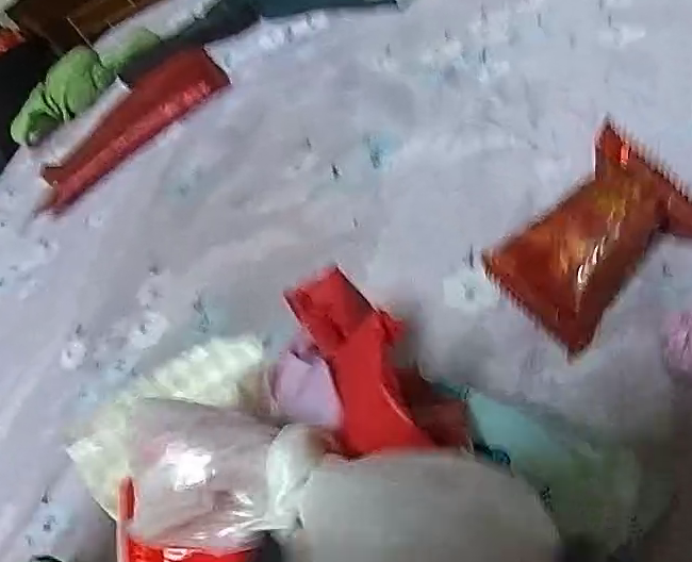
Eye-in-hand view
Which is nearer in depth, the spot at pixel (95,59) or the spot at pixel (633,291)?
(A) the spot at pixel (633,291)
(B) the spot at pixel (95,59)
A
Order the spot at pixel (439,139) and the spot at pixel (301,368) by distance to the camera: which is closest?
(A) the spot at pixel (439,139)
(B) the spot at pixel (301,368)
B
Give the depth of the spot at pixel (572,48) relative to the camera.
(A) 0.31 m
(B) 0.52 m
A
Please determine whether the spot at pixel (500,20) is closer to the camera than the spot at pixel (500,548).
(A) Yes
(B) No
B
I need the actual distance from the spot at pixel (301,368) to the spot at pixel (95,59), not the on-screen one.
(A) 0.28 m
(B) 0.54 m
B
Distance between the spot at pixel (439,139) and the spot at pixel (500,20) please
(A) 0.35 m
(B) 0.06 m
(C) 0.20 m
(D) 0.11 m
D
